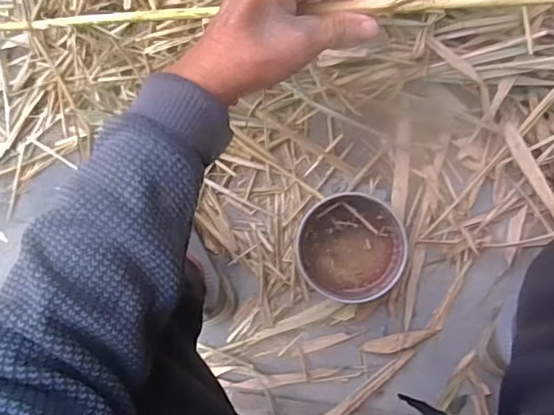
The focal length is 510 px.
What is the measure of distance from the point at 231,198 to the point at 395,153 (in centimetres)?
27.3

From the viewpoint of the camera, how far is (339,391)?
82.4 centimetres

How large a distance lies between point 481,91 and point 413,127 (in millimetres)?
111

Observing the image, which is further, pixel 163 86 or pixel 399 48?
pixel 399 48

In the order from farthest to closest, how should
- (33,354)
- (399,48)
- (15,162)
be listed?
1. (15,162)
2. (399,48)
3. (33,354)

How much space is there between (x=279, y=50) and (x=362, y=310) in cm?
56.8

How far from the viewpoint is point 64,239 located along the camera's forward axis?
300mm

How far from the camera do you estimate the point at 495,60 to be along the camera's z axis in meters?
0.696

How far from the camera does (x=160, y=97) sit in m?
0.317

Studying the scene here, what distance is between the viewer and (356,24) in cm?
34.7

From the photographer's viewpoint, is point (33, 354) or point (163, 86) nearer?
point (33, 354)

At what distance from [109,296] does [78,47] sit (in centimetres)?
65.1

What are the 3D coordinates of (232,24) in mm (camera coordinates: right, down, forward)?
(-28, -115, 320)

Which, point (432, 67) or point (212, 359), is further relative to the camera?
point (212, 359)

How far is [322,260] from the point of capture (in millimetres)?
802

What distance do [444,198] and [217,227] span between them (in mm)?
366

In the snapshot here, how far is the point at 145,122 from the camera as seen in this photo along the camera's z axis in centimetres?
31.1

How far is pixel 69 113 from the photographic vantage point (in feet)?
2.763

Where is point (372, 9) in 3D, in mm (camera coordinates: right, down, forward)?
(64, -132, 340)

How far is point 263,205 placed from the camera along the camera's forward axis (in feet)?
2.736

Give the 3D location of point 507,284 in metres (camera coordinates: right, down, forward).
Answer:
(0.359, 0.121, 0.795)

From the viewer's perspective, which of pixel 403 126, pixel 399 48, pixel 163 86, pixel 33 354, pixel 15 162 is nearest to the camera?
pixel 33 354

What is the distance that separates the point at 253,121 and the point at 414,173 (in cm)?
26.6
